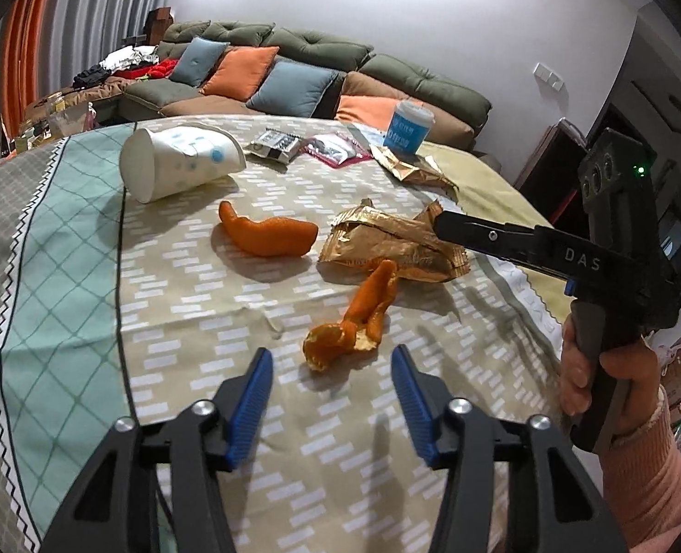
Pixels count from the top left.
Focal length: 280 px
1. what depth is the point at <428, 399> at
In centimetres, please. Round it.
Looks like 8 centimetres.
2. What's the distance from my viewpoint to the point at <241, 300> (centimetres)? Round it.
Roughly 14 centimetres from the viewpoint.
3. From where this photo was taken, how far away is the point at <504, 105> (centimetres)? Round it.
110 centimetres.
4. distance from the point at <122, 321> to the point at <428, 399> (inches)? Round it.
I'd say 5 inches.
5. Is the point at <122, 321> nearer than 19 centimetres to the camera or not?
Yes.
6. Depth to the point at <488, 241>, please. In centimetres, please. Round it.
Looks like 14 centimetres.
